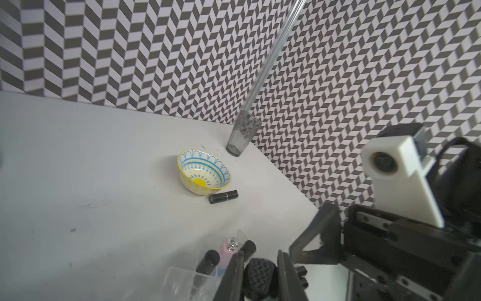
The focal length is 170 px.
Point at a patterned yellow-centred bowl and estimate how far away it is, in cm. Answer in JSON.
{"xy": [204, 173], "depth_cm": 41.7}
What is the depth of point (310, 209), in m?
0.62
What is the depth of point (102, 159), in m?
0.31
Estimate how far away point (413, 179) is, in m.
0.14
